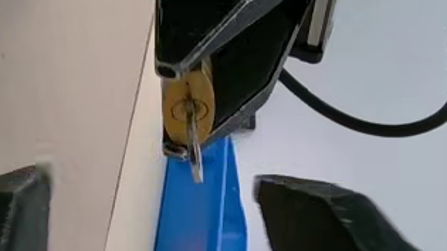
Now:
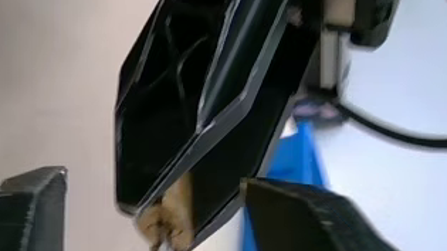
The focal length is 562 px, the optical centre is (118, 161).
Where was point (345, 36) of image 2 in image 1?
out of view
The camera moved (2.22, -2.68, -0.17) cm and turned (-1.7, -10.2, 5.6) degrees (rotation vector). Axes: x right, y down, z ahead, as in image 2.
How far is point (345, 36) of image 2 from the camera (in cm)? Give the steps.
In image 1: out of view, so can't triangulate
Estimated depth ≈ 12.9 cm
